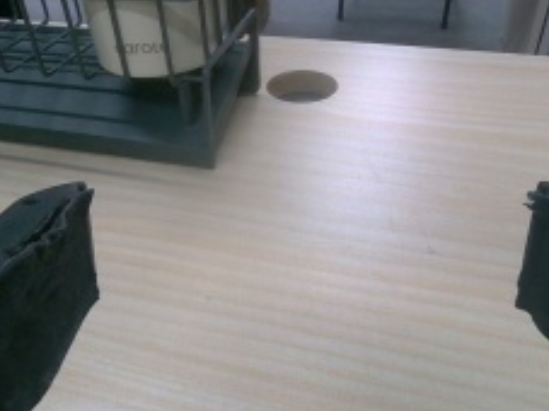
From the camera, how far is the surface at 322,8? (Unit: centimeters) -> It's 224.4 centimeters away.
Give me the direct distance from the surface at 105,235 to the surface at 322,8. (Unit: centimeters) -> 219.1 centimeters
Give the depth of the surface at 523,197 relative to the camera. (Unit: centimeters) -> The depth is 27.1 centimeters.
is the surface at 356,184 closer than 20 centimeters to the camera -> no
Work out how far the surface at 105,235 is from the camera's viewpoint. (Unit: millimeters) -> About 256 millimeters.
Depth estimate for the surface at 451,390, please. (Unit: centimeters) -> That's 19.1 centimeters.
